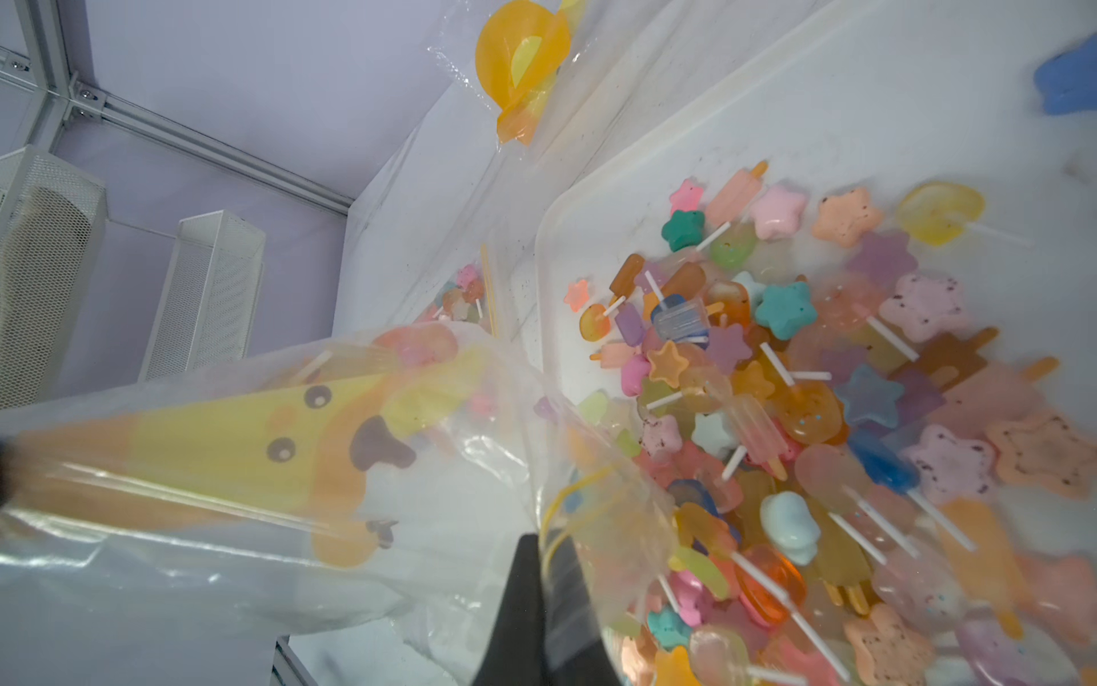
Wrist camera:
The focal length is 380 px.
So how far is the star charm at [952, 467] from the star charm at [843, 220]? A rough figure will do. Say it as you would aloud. Ninety-two millimetres
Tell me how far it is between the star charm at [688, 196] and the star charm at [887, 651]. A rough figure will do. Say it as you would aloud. One hundred ninety-nine millimetres
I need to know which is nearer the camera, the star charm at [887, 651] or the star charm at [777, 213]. The star charm at [887, 651]
